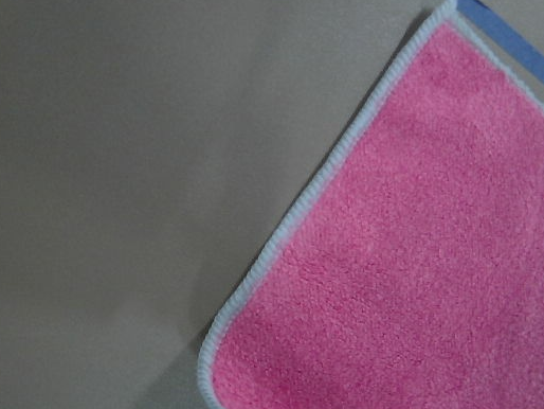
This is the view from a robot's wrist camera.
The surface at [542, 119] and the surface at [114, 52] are 185 millimeters apart.
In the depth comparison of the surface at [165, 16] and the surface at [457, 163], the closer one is the surface at [165, 16].
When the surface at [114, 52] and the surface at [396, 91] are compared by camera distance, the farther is the surface at [396, 91].
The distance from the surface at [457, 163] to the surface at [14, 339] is 184 millimeters.
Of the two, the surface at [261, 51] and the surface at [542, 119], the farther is the surface at [542, 119].
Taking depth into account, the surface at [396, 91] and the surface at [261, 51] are 57 millimeters apart.
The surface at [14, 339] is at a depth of 168 millimeters.
